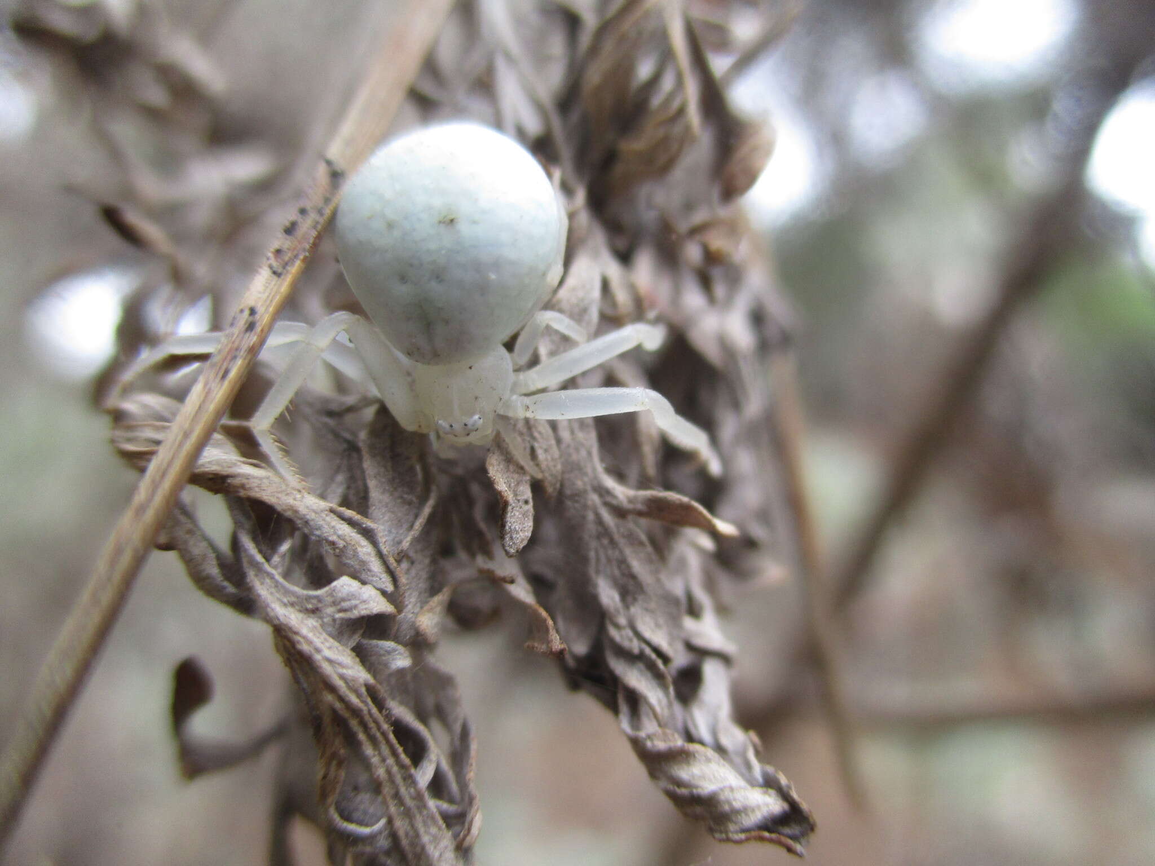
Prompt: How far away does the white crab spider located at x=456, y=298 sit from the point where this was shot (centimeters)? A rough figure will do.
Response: Seen from the camera, the white crab spider located at x=456, y=298 lies at a depth of 2 centimeters.

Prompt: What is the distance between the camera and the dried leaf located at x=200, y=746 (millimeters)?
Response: The z-distance from the camera to the dried leaf located at x=200, y=746 is 25 millimeters.

